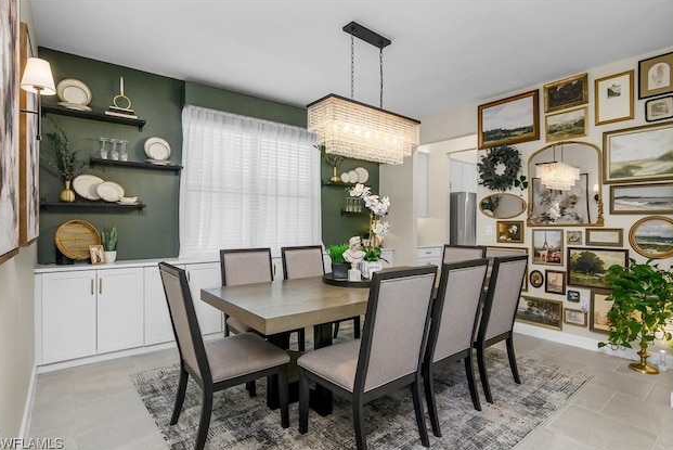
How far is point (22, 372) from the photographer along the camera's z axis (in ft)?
6.97

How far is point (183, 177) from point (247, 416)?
2568 millimetres

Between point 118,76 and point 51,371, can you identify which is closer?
point 51,371

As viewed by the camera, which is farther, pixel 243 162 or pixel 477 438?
pixel 243 162

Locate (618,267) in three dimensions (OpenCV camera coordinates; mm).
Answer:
(2505, 376, 3215)

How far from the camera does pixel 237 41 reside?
306 cm

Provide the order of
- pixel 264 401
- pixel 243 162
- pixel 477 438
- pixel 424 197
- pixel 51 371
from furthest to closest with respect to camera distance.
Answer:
1. pixel 424 197
2. pixel 243 162
3. pixel 51 371
4. pixel 264 401
5. pixel 477 438

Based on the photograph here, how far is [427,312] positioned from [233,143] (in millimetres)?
3152

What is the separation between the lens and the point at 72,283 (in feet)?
9.85

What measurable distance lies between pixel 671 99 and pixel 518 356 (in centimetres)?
265

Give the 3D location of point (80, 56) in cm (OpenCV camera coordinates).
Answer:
(-240, -158, 337)

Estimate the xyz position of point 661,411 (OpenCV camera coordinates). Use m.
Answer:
(2.16, 1.24, 2.40)

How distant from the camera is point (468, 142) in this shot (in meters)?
5.78

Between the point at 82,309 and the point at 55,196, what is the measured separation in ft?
3.49

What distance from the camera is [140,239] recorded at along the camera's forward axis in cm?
370

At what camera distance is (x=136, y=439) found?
80.4 inches

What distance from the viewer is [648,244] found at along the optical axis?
10.7 ft

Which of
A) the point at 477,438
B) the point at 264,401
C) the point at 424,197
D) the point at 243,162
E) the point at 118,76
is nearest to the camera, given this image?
the point at 477,438

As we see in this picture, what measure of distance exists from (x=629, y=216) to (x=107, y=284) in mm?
4792

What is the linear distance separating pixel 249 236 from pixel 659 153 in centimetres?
415

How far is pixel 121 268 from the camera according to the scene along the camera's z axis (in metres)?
3.23

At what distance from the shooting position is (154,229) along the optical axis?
3.79m

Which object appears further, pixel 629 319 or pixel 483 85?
pixel 483 85
